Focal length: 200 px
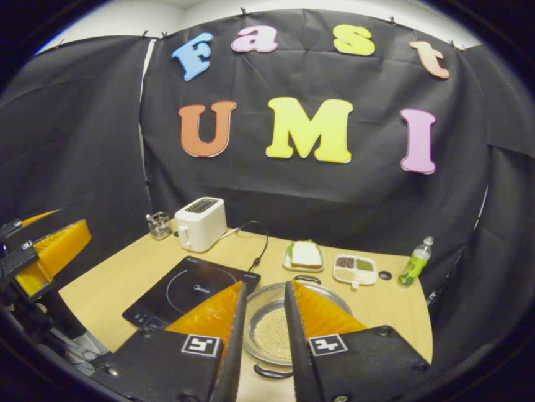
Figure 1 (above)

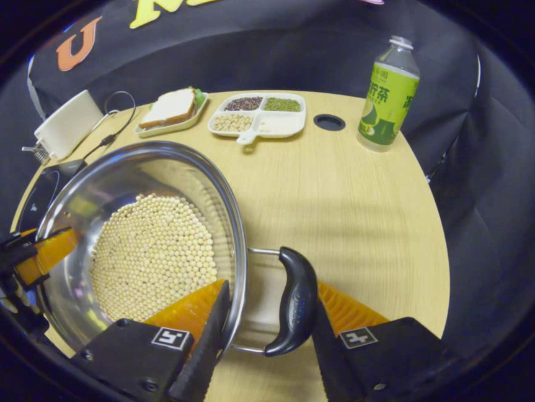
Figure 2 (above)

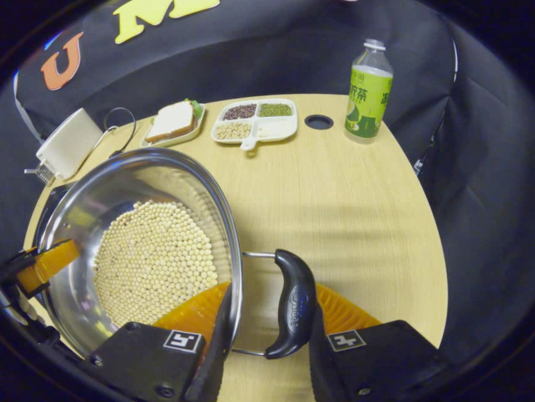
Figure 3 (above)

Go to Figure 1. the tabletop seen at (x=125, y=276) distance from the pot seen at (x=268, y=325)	490 mm
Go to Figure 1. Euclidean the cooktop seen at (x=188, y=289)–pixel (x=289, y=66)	1058 mm
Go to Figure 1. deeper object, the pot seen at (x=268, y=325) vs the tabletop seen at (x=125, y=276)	the tabletop
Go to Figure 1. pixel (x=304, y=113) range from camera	787 mm
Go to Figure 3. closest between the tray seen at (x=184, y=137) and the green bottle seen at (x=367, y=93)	the green bottle
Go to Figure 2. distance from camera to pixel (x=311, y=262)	181 mm
